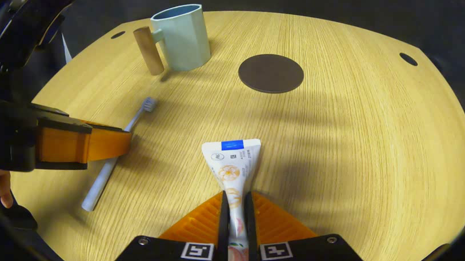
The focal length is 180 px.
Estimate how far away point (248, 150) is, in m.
0.15
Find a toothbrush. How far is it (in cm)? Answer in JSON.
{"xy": [101, 181], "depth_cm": 16.4}
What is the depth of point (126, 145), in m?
0.19
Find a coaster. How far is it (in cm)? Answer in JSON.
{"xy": [271, 73], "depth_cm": 25.4}
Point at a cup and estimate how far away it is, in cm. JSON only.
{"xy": [180, 41], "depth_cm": 24.2}
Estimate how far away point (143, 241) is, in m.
0.06
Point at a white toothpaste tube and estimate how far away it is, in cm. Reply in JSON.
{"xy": [232, 163], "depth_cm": 14.7}
